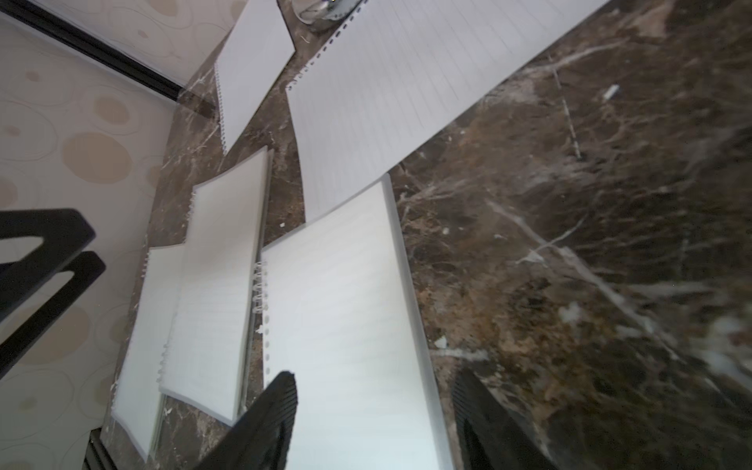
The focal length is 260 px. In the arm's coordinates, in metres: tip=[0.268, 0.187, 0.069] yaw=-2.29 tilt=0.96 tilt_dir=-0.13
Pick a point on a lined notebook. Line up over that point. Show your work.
Lined notebook: at (413, 57)
Spot straight below the gripper: (445, 363)
Gap right in the image ≈ -0.008 m
Gap up in the image ≈ 0.196 m
Image right, in the arm's axes = (cos(yaw), sin(yaw)) = (cos(-2.29), sin(-2.29)) = (-0.659, -0.752)
Image up, in the arm's axes = (-sin(yaw), cos(yaw)) = (0.752, -0.659)
Move = gap right × image right + gap up × image up = -0.008 × (-0.659, -0.752) + 0.196 × (0.752, -0.659) = (0.153, -0.123) m
Goal = tip + move = (0.268, 0.187) + (0.153, -0.123) = (0.421, 0.064) m
Distance to move = √(0.153² + (-0.123)²) = 0.196 m
Lined up to begin with (within 0.02 m)? 0.196 ≥ 0.02, so no
